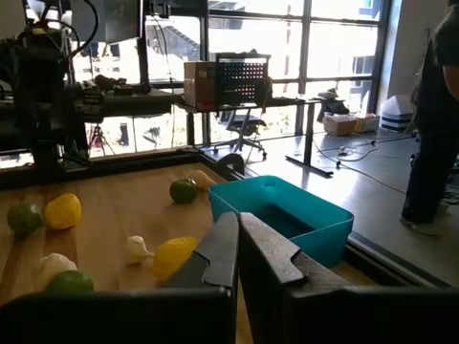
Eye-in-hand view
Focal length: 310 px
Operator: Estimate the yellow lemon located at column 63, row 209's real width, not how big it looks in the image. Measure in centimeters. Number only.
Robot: 5.2
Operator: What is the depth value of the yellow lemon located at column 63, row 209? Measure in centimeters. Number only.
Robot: 48.0
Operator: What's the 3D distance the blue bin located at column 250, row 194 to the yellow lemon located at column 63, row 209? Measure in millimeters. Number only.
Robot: 295
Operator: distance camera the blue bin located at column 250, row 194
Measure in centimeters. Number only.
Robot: 51.2
